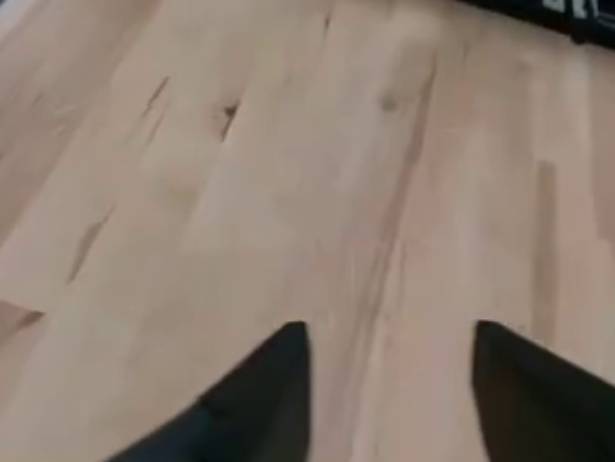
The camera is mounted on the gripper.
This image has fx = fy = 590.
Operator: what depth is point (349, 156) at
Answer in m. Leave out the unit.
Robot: 0.407
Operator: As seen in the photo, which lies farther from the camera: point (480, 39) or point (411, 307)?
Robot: point (480, 39)
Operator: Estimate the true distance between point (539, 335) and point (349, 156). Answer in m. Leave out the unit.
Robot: 0.170
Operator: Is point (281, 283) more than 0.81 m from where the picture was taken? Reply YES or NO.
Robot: NO
